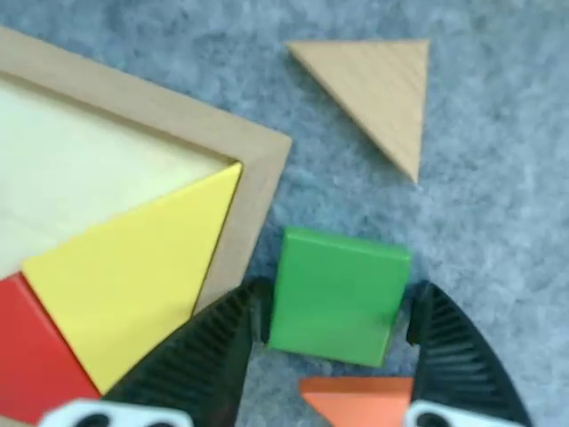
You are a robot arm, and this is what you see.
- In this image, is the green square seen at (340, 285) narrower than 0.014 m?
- no
